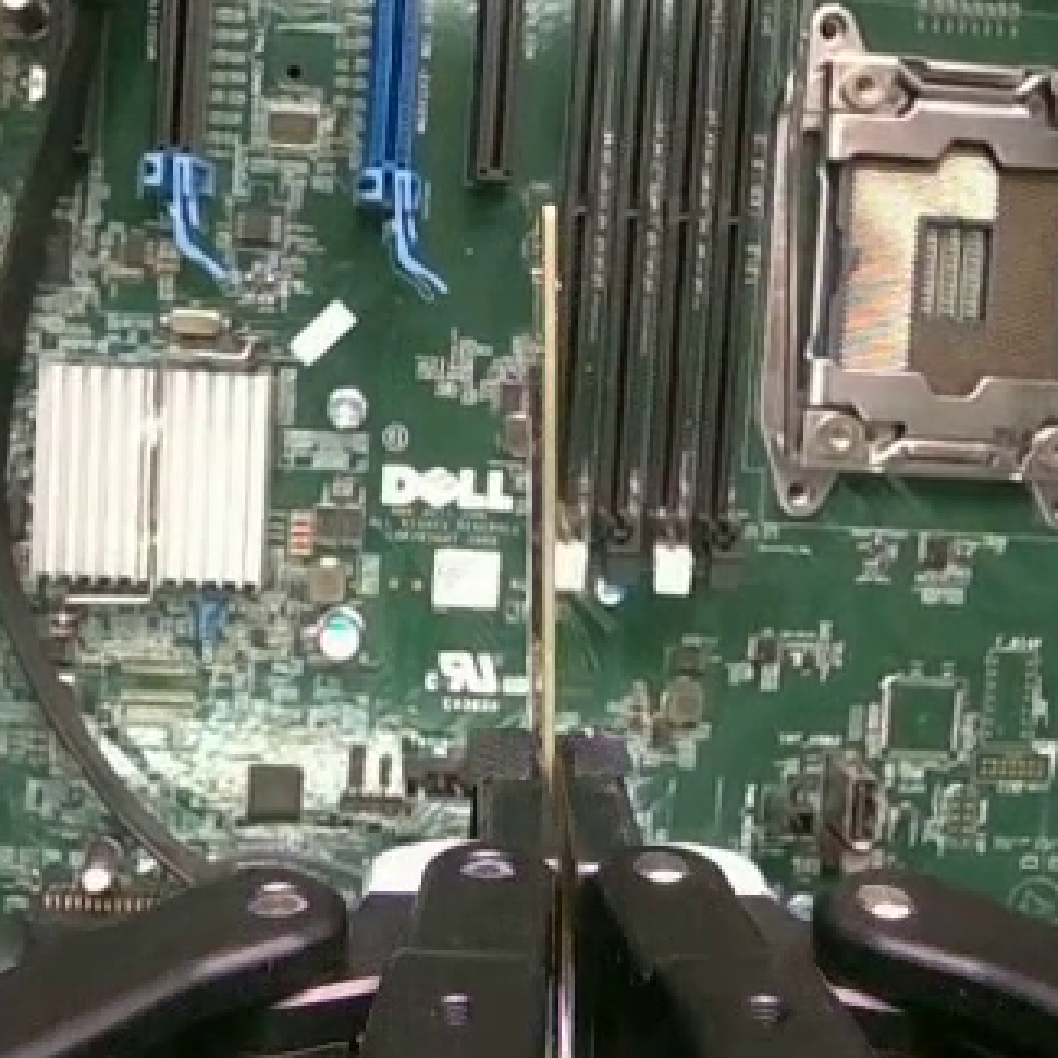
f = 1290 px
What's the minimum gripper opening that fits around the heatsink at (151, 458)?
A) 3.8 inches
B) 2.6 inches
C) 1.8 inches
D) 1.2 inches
C

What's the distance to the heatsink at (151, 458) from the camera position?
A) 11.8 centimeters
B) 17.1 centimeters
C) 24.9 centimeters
C

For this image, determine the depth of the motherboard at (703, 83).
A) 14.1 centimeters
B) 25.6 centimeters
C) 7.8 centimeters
B

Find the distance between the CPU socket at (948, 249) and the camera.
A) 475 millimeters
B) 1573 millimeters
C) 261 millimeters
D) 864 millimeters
C

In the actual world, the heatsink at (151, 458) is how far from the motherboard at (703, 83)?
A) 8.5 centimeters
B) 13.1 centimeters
B

